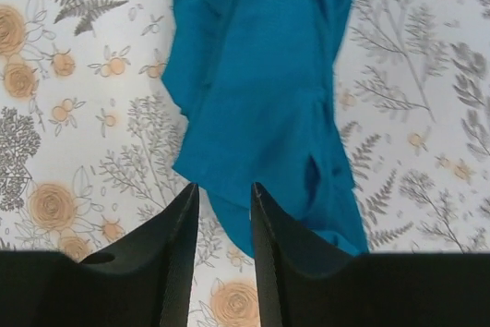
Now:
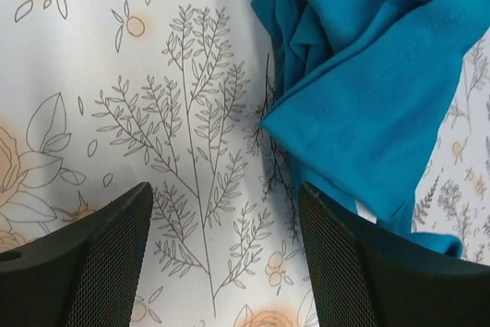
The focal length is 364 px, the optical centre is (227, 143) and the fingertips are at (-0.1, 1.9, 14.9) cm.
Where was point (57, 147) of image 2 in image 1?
[87, 193]
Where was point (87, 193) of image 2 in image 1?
[106, 215]
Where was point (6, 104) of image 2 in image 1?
[61, 176]
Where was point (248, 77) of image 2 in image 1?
[184, 130]
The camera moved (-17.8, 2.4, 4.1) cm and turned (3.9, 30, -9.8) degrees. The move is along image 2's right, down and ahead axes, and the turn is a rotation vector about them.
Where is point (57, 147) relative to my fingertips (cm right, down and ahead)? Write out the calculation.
In image 1: (87, 193)
Lens distortion: small
With the camera's turn undone = (87, 193) rotated by (-3.9, -30, 9.8) degrees = (-242, 191)
Disparity in x = -242 - 57 = -299 px
Pixels from centre = -242 - 227 = -469 px
Depth = (focal length · move right - pixels from centre · move ahead) / disparity = (364 · (-17.8) - (-469) · 4.1) / (-299) = (-6479.2 - (-1922.9)) / (-299) = -4556.3 / (-299) = 15.2 cm
Right of the camera = (x - centre x) · depth / focal length = (57 - 227) · 15.2 / 364 = -7.1 cm
Down from the camera = (y - centre y) · depth / focal length = (147 - 143) · 15.2 / 364 = 0.2 cm
Offset = (right, down, depth) - fingertips = (-7.1, 0.2, 15.2) - (-0.1, 1.9, 14.9) = (-7.0, -1.7, 0.3) cm
Between the fingers? no
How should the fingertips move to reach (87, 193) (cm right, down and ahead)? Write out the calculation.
In image 1: (106, 215)
Lens distortion: small
With the camera's turn undone = (106, 215) rotated by (-3.9, -30, 9.8) degrees = (-210, 226)
Disparity in x = -210 - 87 = -297 px
Pixels from centre = -210 - 227 = -437 px
Depth = (focal length · move right - pixels from centre · move ahead) / disparity = (364 · (-17.8) - (-437) · 4.1) / (-297) = (-6479.2 - (-1791.7)) / (-297) = -4687.5 / (-297) = 15.8 cm
Right of the camera = (x - centre x) · depth / focal length = (87 - 227) · 15.8 / 364 = -6.1 cm
Down from the camera = (y - centre y) · depth / focal length = (193 - 143) · 15.8 / 364 = 2.2 cm
Offset = (right, down, depth) - fingertips = (-6.1, 2.2, 15.8) - (-0.1, 1.9, 14.9) = (-6.0, 0.3, 0.9) cm
Between the fingers? no
